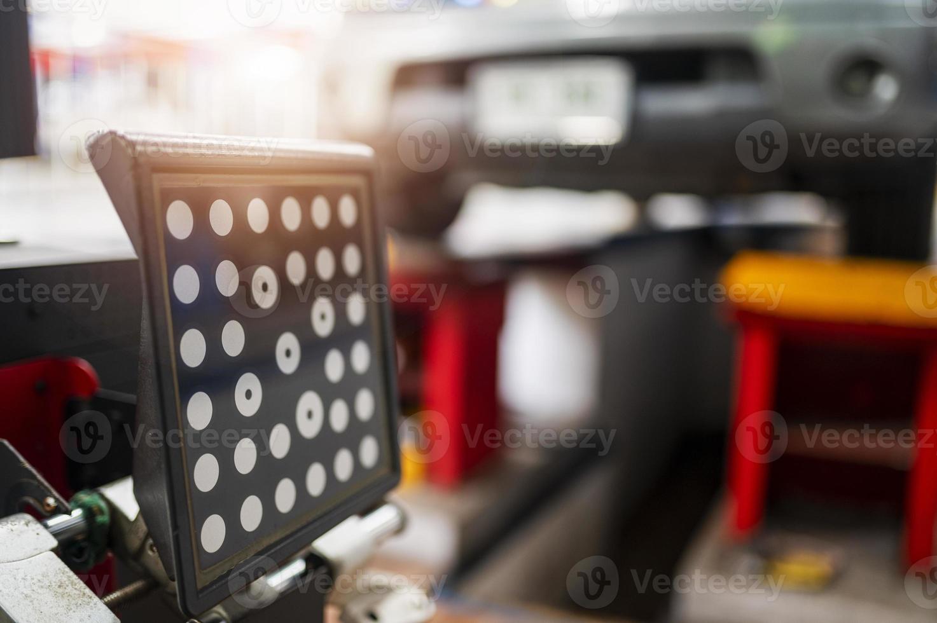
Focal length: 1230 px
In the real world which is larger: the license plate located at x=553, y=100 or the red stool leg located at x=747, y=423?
the red stool leg
